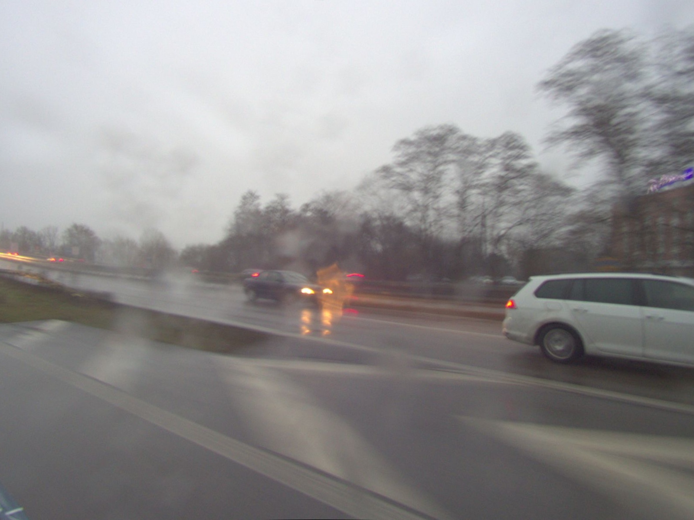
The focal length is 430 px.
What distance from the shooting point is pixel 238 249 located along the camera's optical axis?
6764 centimetres

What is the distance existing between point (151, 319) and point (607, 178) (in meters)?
30.1

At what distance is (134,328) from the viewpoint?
11.0 metres

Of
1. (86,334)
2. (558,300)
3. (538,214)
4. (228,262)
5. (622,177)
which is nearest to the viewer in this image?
(558,300)

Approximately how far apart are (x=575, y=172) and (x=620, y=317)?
26.3 meters

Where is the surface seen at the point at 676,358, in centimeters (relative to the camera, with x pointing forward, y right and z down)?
(600, 435, 126)

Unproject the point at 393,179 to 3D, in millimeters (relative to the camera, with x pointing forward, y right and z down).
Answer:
(49501, 5188, -8899)

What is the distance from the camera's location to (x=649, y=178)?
29.9 metres

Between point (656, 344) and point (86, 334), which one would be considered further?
point (86, 334)

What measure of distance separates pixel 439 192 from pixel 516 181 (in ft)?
25.2

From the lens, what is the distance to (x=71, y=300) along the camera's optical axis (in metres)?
17.2

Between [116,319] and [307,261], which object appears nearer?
[116,319]

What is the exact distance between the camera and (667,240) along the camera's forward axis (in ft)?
89.7

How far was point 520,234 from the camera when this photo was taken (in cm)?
4469

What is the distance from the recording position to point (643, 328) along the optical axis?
247 inches

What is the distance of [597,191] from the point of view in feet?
106

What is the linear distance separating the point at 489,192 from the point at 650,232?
12.9 metres

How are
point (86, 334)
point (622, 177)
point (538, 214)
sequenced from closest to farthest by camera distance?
1. point (86, 334)
2. point (622, 177)
3. point (538, 214)

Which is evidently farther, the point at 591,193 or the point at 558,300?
the point at 591,193

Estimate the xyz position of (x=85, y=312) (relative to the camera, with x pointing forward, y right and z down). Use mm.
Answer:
(14743, -9215, 1789)

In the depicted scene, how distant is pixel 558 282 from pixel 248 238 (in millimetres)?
60096

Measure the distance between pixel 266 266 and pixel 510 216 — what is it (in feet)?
134

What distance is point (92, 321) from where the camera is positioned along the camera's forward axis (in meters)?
12.5
